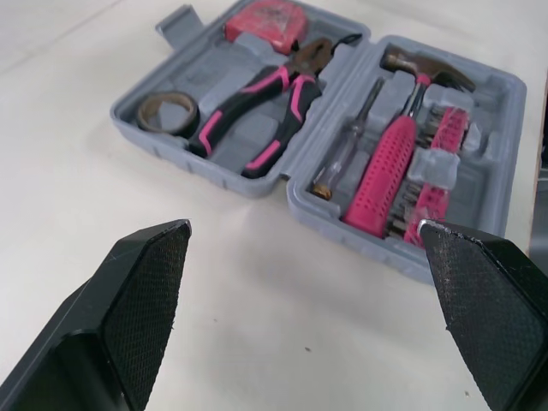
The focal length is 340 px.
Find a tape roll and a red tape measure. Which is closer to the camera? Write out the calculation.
Tape roll: at (169, 110), depth: about 23.5 cm
Red tape measure: at (266, 17), depth: about 28.7 cm
Compare the depths: 23.5 < 28.7
Closer to the camera: tape roll
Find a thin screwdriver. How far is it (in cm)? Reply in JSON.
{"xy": [347, 141], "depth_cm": 22.9}
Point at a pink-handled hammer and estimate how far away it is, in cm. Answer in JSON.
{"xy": [390, 163], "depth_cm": 21.5}
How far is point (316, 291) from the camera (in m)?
0.18
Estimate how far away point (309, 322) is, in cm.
17.4
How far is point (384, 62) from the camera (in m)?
0.28
